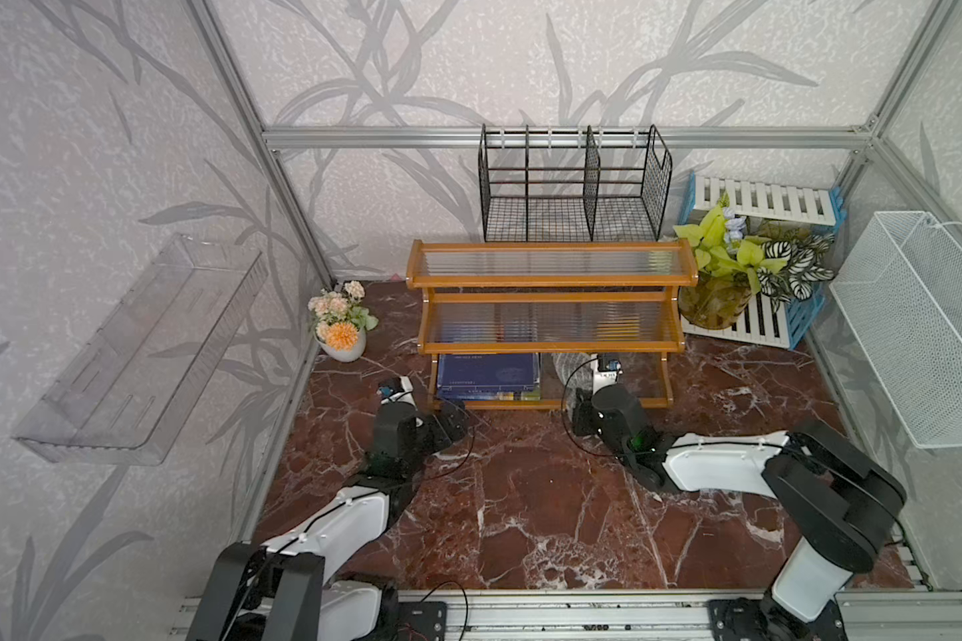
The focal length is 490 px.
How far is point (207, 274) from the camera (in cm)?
83.0
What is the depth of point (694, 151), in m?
1.020
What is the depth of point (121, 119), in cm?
66.7
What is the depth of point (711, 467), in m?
0.594
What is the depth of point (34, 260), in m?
0.554
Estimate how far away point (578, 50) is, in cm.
86.2
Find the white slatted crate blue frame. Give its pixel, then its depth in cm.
(764, 207), 98.7 cm
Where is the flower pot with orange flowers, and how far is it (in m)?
(341, 326), 0.993 m
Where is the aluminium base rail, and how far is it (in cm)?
(918, 622), 77.1 cm
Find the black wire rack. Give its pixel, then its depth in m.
(538, 183), 1.063 m
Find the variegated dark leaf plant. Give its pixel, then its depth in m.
(802, 250), 0.913 m
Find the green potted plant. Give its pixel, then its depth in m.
(729, 267), 0.928 m
